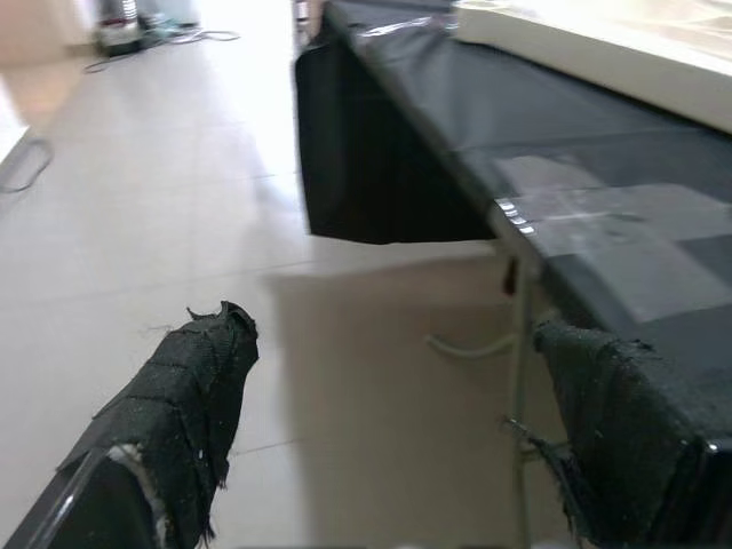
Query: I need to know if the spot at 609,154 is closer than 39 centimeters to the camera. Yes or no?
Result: yes
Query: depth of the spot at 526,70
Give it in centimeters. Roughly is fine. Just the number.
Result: 44
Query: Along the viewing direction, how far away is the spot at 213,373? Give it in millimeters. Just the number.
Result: 78
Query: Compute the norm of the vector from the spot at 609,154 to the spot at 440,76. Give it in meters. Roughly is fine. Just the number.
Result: 0.19
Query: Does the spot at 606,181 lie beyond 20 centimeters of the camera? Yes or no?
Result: yes
